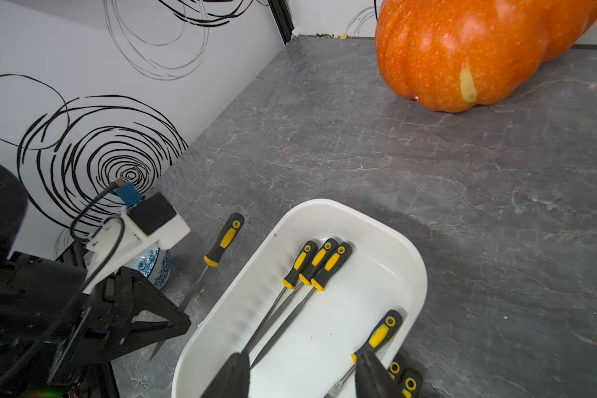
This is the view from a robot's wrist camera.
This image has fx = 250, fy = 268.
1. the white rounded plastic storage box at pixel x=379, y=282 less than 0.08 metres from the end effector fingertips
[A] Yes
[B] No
B
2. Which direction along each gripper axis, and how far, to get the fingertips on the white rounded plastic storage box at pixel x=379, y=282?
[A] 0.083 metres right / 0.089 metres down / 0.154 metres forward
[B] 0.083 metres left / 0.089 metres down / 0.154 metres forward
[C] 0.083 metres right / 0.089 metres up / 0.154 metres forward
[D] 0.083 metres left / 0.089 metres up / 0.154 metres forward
A
